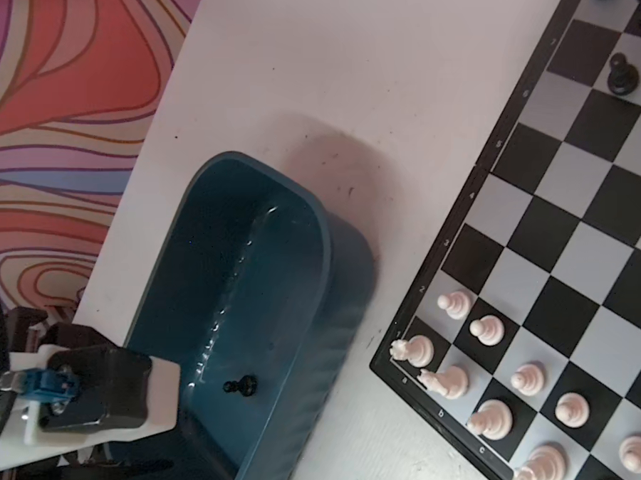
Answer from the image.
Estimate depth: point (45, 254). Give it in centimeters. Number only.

65.8

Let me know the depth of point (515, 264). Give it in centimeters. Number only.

25.8

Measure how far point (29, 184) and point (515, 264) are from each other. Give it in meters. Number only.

0.557

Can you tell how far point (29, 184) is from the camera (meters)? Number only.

0.624

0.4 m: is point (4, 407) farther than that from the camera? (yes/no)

No

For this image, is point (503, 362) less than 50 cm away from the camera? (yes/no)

Yes

